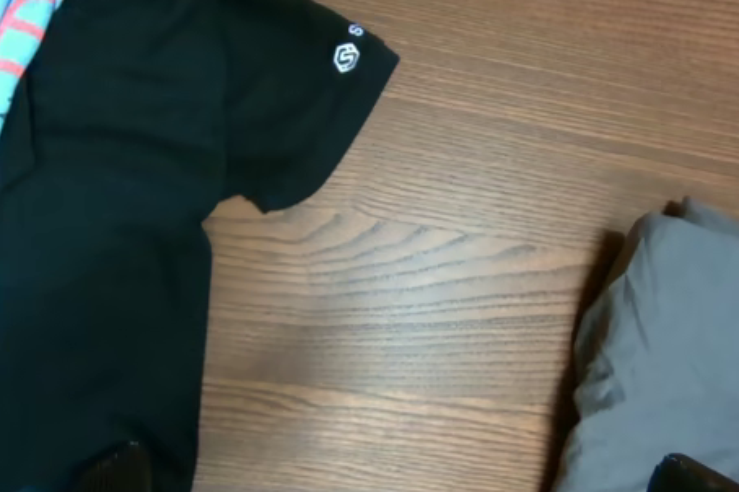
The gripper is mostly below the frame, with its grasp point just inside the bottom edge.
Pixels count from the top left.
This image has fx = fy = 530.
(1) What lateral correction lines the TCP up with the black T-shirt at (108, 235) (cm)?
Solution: left: 17.5
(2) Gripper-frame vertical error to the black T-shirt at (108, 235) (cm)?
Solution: down: 3.9
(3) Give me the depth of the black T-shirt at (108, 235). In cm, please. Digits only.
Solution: 31.2
